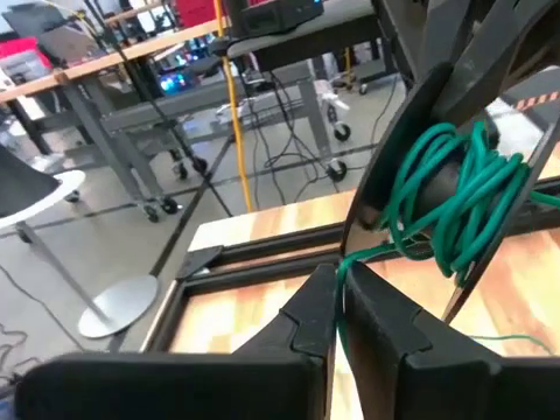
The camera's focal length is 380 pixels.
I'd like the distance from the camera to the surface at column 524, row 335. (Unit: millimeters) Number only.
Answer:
321
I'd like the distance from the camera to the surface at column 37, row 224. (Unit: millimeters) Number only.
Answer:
3191
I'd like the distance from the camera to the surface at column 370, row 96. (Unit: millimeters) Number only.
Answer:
3173
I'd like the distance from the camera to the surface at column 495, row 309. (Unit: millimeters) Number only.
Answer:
352
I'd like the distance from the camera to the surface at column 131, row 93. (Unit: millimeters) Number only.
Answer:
2422
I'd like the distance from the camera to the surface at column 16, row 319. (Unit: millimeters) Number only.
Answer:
2099
